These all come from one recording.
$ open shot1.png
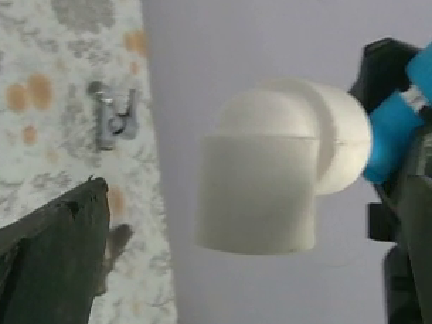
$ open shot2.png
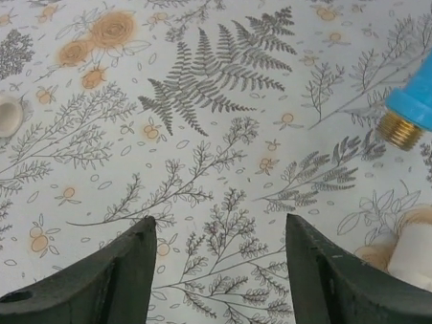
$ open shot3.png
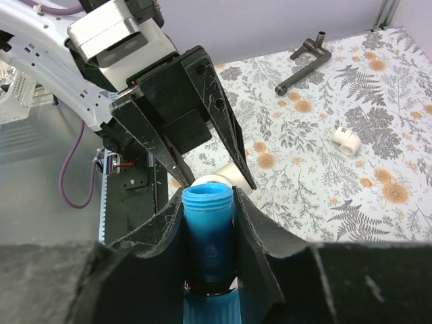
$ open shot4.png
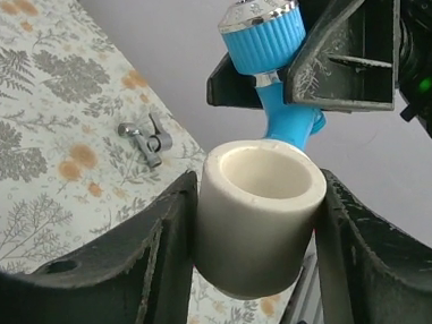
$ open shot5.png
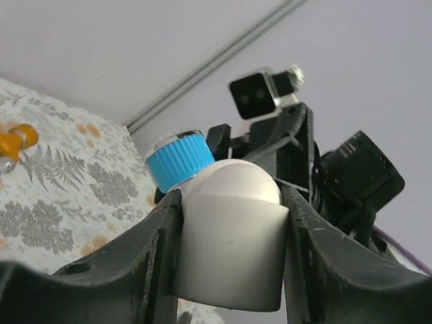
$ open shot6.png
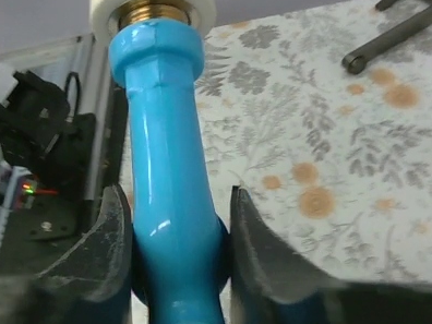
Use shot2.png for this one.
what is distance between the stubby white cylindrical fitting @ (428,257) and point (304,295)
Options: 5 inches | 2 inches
5 inches

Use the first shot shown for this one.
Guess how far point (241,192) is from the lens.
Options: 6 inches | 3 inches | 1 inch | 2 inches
6 inches

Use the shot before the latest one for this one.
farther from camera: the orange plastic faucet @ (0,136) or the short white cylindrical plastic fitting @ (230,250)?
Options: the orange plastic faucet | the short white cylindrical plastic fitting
the orange plastic faucet

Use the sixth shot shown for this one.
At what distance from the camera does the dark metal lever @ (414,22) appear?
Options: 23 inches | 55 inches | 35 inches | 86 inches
23 inches

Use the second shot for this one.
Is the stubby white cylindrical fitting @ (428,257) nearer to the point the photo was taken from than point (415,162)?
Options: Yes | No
Yes

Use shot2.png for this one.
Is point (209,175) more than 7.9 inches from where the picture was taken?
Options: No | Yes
Yes

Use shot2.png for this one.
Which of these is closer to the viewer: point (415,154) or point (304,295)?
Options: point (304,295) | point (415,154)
point (304,295)

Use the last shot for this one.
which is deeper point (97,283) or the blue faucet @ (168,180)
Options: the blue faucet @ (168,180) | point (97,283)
the blue faucet @ (168,180)

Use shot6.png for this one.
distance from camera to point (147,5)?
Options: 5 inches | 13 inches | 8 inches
5 inches

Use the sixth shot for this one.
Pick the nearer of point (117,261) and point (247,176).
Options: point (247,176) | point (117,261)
point (117,261)

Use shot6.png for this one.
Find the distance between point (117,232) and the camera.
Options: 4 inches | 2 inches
4 inches

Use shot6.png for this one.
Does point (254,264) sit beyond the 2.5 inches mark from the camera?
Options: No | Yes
Yes

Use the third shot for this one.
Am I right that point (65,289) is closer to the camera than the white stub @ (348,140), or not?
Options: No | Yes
Yes

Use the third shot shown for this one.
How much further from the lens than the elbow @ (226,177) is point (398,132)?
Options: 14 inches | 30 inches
14 inches

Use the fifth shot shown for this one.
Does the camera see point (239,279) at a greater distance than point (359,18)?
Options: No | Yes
No

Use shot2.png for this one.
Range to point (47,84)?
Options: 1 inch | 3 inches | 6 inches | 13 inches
13 inches

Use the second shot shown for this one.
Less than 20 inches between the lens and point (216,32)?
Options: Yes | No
Yes

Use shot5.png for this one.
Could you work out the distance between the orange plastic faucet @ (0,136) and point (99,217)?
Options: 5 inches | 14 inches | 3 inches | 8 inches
8 inches

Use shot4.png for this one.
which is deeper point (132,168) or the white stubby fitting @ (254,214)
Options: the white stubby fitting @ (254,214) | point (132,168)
point (132,168)

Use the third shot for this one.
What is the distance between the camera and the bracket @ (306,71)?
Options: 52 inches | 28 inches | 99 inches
28 inches

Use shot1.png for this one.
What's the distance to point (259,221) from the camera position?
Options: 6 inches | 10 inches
6 inches

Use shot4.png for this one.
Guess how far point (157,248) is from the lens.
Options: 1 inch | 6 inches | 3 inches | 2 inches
3 inches

